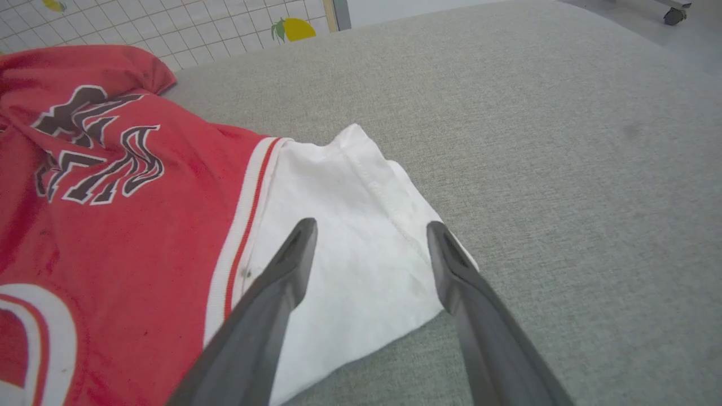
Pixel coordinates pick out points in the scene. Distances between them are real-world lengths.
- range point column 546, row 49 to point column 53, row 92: 41 cm
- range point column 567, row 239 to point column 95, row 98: 34 cm
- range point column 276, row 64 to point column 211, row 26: 62 cm
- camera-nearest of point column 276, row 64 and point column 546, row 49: Point column 546, row 49
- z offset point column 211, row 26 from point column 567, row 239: 58 cm
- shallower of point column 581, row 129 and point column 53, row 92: Point column 581, row 129
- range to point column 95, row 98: 22 cm
